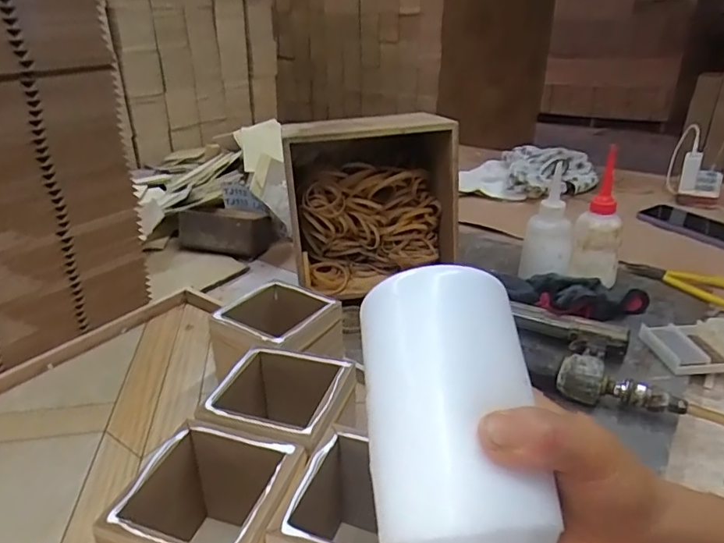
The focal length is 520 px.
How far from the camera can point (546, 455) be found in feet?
0.634

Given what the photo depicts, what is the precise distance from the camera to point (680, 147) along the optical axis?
0.986 metres

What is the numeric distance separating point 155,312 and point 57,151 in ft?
0.705

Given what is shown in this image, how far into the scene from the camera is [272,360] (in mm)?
424

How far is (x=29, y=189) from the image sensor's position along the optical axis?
19.33 inches

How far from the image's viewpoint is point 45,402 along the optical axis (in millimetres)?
498

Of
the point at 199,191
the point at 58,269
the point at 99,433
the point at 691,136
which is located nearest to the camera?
the point at 99,433

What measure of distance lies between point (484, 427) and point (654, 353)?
0.445 meters

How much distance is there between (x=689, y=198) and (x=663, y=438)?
0.703 m

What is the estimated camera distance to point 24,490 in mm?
407

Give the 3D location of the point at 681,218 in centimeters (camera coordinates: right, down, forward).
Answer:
(56.8, -9.5, 92.5)

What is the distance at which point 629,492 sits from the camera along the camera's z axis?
0.207 m

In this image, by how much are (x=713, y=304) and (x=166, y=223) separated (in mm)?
773

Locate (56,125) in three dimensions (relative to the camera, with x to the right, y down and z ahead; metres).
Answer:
(-0.285, -0.136, 0.486)

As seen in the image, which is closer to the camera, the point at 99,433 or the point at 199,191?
the point at 99,433

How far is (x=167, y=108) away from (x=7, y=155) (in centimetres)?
79.3

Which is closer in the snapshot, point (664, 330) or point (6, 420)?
point (6, 420)

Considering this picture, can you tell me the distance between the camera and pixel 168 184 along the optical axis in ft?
3.243

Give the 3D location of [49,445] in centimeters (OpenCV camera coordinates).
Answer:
(-26.9, 15.0, 44.8)

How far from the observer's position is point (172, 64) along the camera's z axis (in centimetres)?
117.9

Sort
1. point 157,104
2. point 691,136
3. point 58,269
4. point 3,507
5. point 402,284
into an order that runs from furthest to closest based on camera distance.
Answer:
1. point 157,104
2. point 691,136
3. point 58,269
4. point 3,507
5. point 402,284

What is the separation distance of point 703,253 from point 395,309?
80.2 cm

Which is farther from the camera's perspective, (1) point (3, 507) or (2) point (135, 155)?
(2) point (135, 155)
